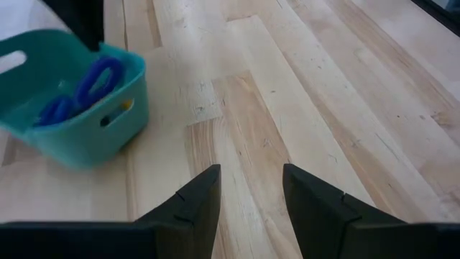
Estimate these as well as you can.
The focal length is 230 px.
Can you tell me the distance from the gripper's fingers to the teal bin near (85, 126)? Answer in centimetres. 12.3 cm.
